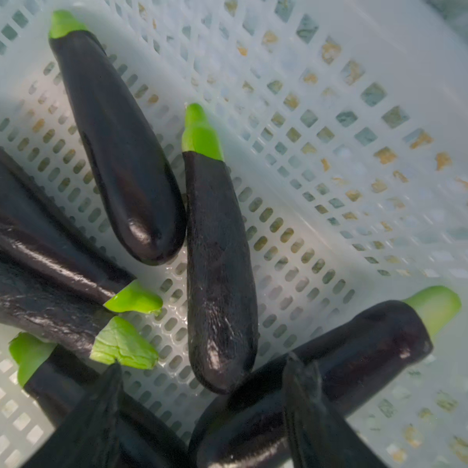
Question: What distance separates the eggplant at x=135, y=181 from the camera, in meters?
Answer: 0.139 meters

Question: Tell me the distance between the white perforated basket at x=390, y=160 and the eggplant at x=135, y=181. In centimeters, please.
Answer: 11.7 centimeters

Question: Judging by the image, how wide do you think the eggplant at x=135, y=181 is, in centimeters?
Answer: 3.7 centimeters

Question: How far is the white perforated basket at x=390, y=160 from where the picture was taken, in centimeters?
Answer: 11.0 centimeters

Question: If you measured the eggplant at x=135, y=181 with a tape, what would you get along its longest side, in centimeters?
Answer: 13.8 centimeters

